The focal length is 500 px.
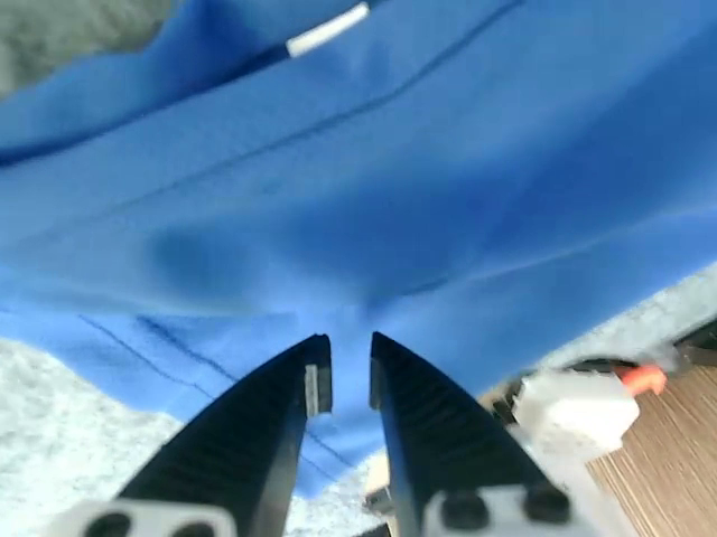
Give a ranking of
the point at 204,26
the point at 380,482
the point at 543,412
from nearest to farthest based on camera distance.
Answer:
the point at 204,26
the point at 543,412
the point at 380,482

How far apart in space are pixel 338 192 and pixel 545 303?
9.0cm

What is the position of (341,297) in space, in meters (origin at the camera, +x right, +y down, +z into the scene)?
(-0.004, 0.007, 0.135)

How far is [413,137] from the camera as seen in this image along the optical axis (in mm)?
107

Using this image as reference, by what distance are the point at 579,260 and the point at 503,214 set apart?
4.4 centimetres

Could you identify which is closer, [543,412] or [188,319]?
[188,319]

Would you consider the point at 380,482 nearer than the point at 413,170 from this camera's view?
No

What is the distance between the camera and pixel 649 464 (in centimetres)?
36.0

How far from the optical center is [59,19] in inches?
2.86

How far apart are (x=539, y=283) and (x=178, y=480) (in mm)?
123

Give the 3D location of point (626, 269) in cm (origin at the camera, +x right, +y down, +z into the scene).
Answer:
(8.6, 0.0, 16.2)

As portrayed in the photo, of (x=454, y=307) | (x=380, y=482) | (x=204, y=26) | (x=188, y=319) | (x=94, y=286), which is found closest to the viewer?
(x=204, y=26)

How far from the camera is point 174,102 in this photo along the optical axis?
89mm

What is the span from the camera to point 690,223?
0.517ft

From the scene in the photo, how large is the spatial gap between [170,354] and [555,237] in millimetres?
109

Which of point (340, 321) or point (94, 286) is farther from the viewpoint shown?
point (340, 321)

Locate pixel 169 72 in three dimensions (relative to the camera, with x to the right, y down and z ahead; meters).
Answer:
(-0.031, -0.033, 0.084)

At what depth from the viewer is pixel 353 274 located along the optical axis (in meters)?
0.129

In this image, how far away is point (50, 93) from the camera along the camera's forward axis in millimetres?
81

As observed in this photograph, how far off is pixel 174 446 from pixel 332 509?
19.8 cm

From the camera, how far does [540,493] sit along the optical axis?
0.079m

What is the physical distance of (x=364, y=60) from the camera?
0.306 ft

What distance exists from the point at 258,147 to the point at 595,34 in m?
0.071
